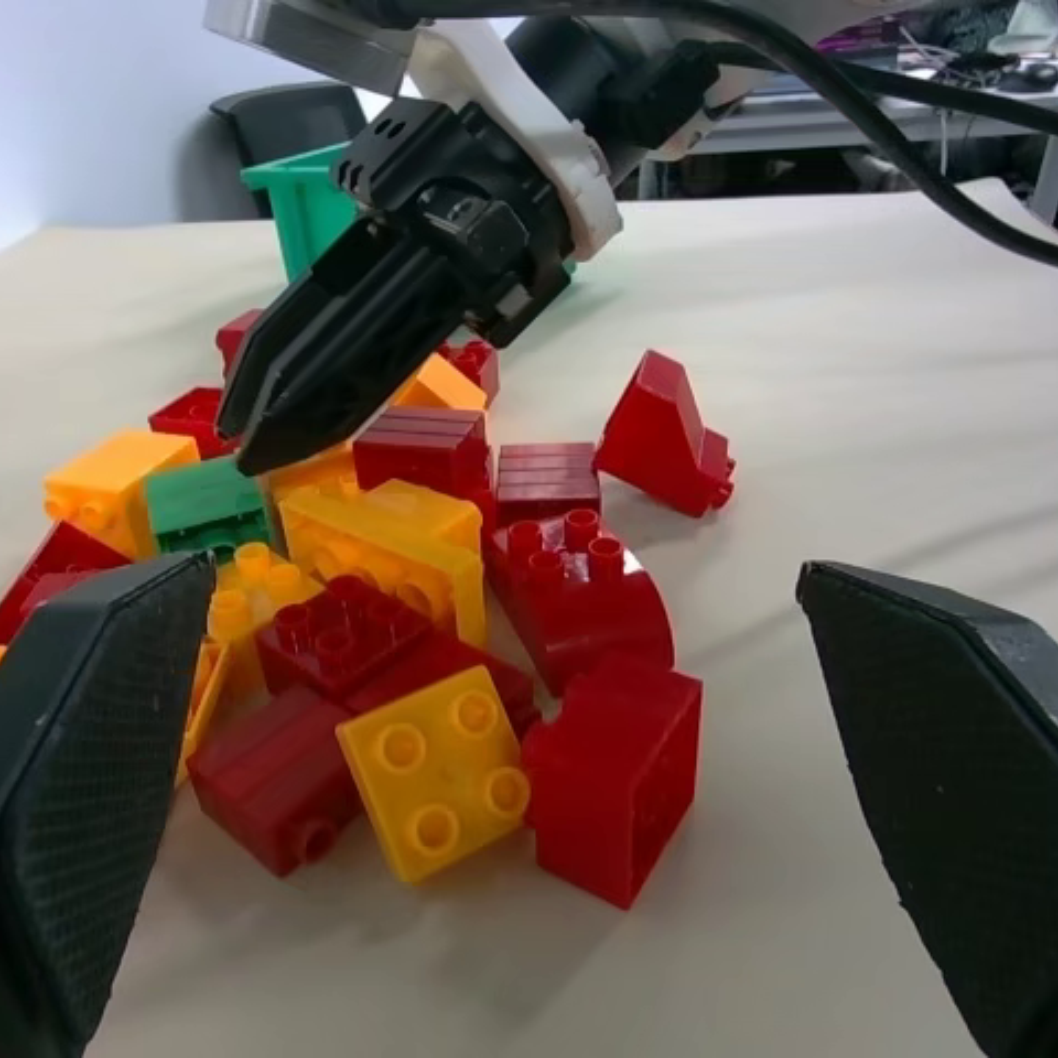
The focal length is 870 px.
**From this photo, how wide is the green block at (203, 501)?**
3.4 centimeters

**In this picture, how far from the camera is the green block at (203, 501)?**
25.6 centimeters

